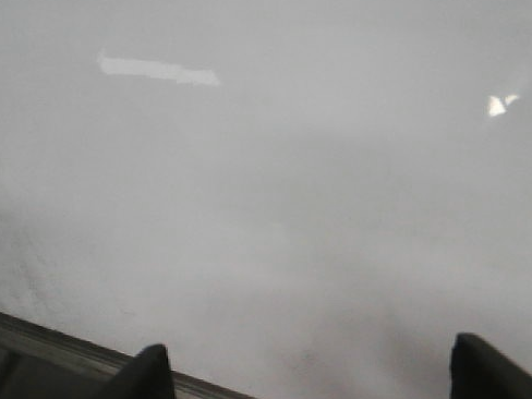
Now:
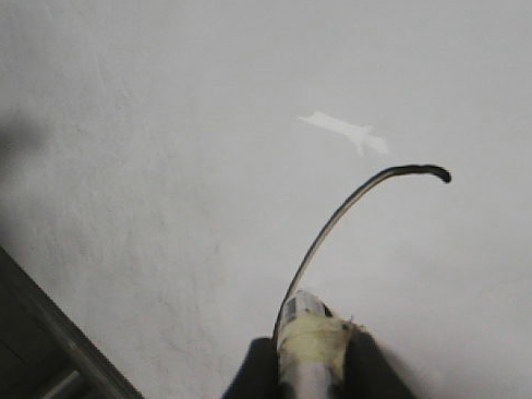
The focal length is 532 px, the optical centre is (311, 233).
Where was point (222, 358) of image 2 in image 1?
[29, 227]
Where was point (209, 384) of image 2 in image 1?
[29, 256]
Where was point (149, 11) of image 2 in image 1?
out of view
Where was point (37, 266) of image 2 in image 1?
out of view
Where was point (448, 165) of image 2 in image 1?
out of view
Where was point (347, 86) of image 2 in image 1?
out of view
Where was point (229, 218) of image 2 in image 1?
out of view
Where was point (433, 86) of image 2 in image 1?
out of view
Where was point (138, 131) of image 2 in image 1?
out of view
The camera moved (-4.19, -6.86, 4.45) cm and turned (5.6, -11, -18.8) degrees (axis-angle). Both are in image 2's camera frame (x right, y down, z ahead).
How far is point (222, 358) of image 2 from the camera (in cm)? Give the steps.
Match in image 1: (29, 227)
Lens distortion: small
With the camera's turn undone = (29, 227) rotated by (-5.6, 11, 18.8) degrees = (155, 209)
Disparity in y = 209 - 358 = -149 px
Pixels from centre = 209 - 233 = -24 px
Depth = (focal length × move down - pixels from centre × move ahead) / disparity = (532 × (-6.86) - (-24) × 4.45) / (-149) = (-3649.52 - (-106.8)) / (-149) = -3542.72 / (-149) = 23.8 cm
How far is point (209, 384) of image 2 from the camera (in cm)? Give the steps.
Match in image 1: (29, 256)
Lens distortion: small
With the camera's turn undone = (29, 256) rotated by (-5.6, 11, 18.8) degrees = (146, 234)
Disparity in y = 234 - 384 = -150 px
Pixels from centre = 234 - 233 = 1 px
Depth = (focal length × move down - pixels from centre × move ahead) / disparity = (532 × (-6.86) - 1 × 4.45) / (-150) = (-3649.52 - 4.45) / (-150) = -3653.97 / (-150) = 24.4 cm
